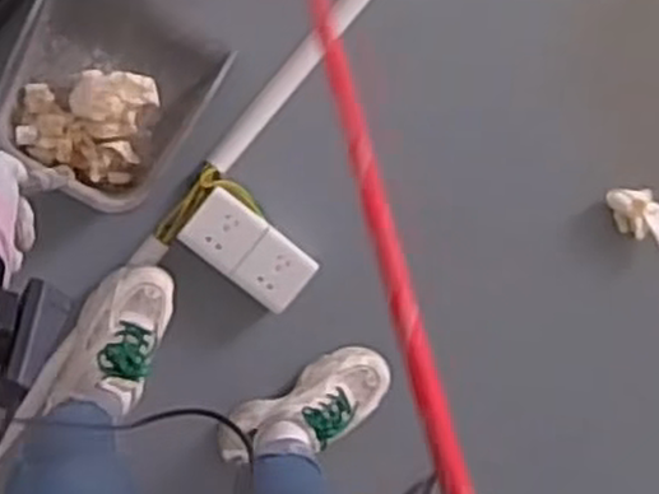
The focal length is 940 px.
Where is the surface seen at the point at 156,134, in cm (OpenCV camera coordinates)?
(-23.2, -15.1, 124.4)

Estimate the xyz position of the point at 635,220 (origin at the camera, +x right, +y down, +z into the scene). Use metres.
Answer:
(0.421, -0.036, 1.350)

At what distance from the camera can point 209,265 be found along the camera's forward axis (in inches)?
49.36

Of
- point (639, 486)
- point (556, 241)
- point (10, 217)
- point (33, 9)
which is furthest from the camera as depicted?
point (639, 486)

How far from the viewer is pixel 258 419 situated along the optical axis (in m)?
1.292

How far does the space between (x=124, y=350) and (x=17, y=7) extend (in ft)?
1.493

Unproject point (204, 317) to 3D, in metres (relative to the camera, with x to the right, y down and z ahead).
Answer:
(-0.171, 0.096, 1.274)

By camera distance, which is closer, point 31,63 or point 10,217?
point 10,217

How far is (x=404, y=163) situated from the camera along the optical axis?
1484 mm

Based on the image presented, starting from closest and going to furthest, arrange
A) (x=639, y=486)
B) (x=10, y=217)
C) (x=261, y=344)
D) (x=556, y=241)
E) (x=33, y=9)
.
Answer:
(x=10, y=217), (x=33, y=9), (x=261, y=344), (x=556, y=241), (x=639, y=486)

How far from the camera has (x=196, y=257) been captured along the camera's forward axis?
1253 mm

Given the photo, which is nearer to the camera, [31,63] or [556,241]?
[31,63]

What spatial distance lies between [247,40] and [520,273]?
1.921 ft

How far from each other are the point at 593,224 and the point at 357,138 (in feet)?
2.316

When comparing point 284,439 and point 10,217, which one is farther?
point 284,439

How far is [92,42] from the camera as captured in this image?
121.0cm

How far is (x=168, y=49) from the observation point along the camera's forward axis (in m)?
1.227

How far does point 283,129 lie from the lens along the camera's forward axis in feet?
4.195

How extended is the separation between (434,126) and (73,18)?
0.563 m

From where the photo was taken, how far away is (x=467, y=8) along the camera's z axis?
1.390m

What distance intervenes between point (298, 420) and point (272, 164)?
13.63 inches

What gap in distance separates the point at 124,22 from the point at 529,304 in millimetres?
778

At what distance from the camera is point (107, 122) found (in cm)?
119.6
